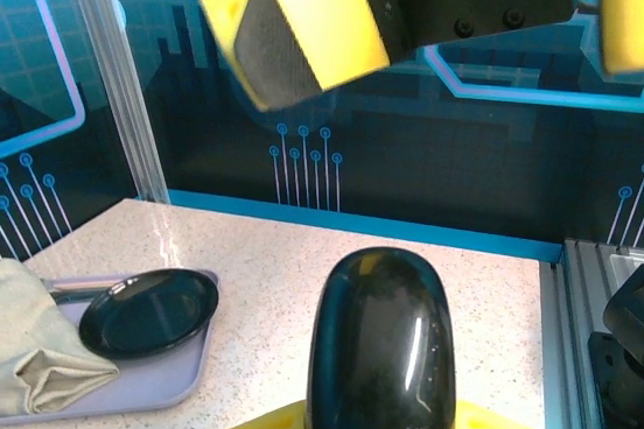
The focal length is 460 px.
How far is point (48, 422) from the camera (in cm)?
42.0
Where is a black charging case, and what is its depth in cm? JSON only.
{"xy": [379, 380], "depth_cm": 5.5}
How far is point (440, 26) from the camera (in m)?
0.15
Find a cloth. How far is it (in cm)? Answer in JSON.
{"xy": [35, 356], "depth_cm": 40.8}
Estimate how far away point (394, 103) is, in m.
0.65
